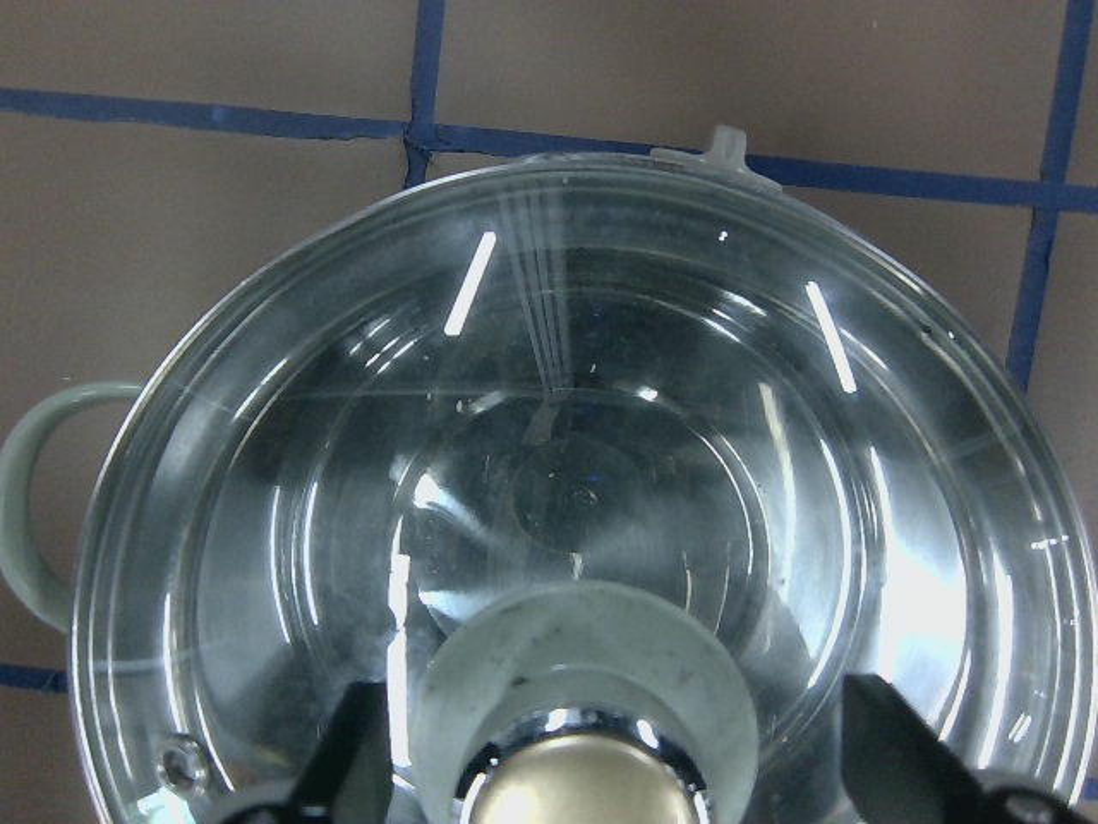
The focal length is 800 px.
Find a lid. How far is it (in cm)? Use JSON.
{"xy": [311, 505], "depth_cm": 22.6}
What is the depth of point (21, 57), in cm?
30.8
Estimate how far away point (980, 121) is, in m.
0.300
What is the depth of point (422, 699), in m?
0.159
